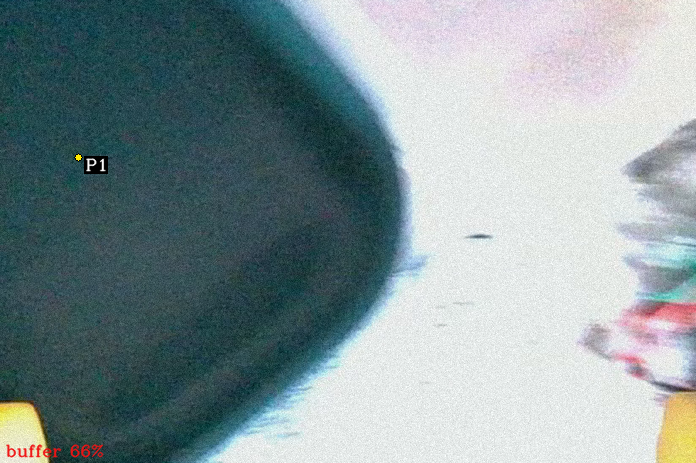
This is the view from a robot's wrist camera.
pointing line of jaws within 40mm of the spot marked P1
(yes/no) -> No.
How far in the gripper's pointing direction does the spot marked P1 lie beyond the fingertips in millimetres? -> 159
